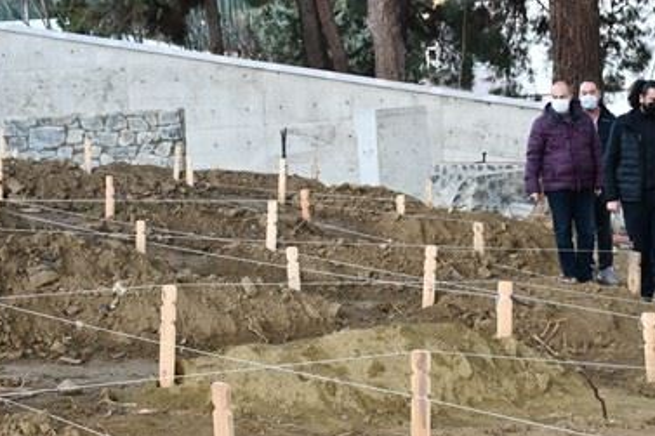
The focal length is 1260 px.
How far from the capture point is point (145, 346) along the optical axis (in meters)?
8.60

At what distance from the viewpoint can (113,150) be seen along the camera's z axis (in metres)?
18.4

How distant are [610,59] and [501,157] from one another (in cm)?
786

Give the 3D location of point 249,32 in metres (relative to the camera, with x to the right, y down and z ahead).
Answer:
(-1.79, -4.26, 28.98)

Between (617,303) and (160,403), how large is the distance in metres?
3.65

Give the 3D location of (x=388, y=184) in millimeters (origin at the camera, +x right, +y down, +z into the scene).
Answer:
(769, -416, 15920)

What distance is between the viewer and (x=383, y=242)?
465 inches

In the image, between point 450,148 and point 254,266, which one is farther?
point 450,148

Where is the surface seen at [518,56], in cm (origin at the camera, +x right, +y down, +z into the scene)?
(368, -311, 2423)

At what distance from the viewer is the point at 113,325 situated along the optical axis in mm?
8789

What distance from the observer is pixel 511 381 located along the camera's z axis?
729 centimetres

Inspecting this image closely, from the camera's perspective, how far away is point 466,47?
78.7 ft

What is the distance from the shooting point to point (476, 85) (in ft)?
84.9

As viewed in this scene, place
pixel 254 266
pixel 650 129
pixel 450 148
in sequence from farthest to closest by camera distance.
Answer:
pixel 450 148 > pixel 254 266 > pixel 650 129

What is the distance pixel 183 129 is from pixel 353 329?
10421 mm

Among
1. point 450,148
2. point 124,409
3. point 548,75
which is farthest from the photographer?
point 548,75

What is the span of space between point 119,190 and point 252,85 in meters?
4.10

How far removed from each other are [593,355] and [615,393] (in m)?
1.04

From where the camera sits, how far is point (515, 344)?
7793 mm

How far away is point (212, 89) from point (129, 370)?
34.4ft

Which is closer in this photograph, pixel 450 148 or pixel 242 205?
pixel 242 205

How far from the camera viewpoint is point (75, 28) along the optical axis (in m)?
21.6
